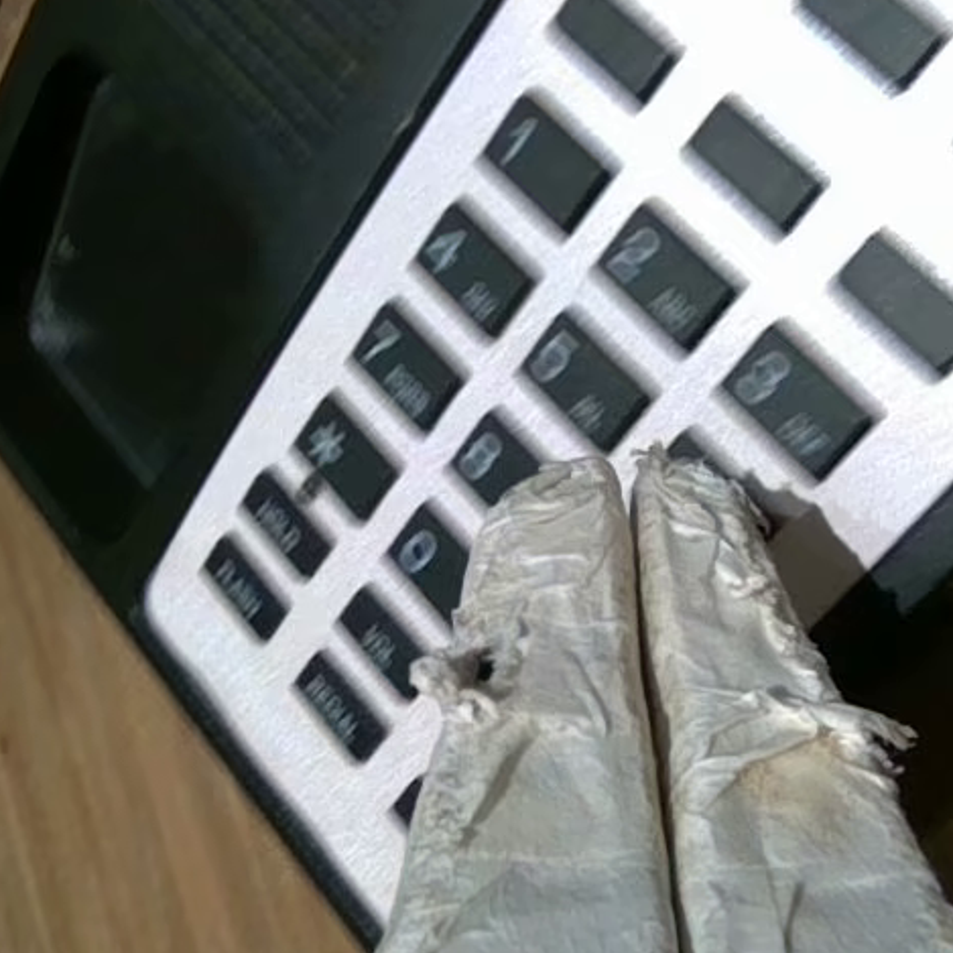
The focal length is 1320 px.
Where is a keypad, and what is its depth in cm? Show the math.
Location: (582, 378)
Endpoints: (541, 339), (629, 427)
Apparent span = √((629 - 541)² + (427 - 339)²) = 124 px
Actual span ≈ 1.5 cm
Depth = focal length · actual span / apparent span = 1320 · 1.5 / 124 = 16.0 cm
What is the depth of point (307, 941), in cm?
22.1
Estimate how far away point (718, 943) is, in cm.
7.4
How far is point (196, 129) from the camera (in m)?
0.174
